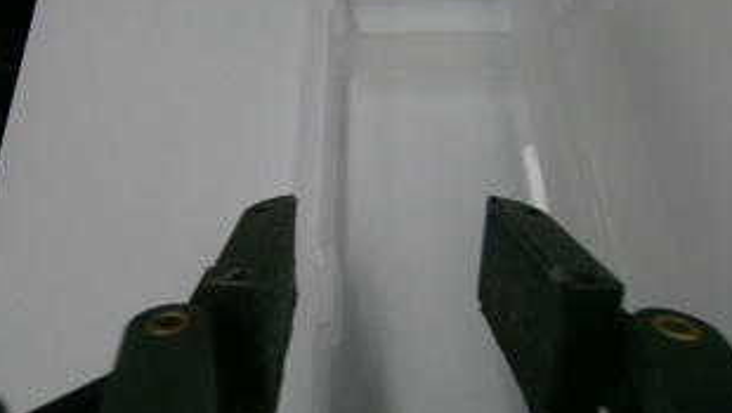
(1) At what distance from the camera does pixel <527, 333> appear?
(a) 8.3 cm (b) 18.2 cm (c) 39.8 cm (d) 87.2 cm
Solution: a
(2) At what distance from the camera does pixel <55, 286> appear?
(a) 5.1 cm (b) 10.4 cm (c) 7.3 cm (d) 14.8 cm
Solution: d
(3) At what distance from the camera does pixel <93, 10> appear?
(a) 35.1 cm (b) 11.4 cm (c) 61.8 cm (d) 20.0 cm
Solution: d
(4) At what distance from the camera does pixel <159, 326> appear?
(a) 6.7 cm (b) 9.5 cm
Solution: a
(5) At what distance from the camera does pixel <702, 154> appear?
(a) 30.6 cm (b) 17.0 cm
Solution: b
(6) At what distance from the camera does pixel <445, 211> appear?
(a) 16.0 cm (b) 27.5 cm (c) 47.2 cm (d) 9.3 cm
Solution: a
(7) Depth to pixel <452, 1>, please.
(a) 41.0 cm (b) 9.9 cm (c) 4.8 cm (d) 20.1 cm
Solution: d
